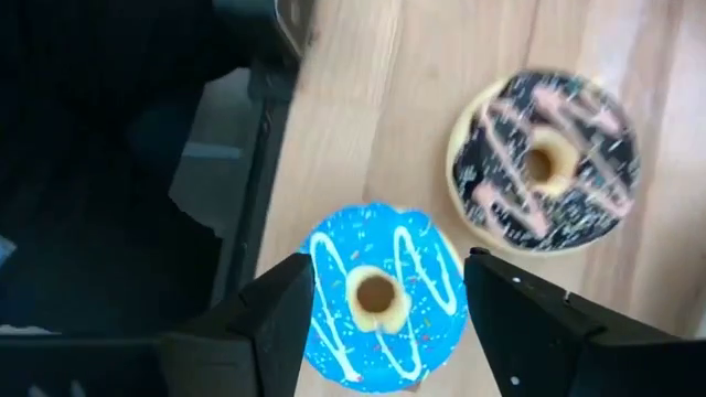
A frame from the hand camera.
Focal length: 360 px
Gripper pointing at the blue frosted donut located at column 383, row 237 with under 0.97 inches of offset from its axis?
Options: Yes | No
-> Yes
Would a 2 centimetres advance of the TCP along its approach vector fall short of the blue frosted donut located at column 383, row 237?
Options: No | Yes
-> Yes
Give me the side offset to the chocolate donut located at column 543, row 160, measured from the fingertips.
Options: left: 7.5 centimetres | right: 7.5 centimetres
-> right: 7.5 centimetres
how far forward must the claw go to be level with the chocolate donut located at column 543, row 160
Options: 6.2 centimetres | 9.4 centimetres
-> 6.2 centimetres
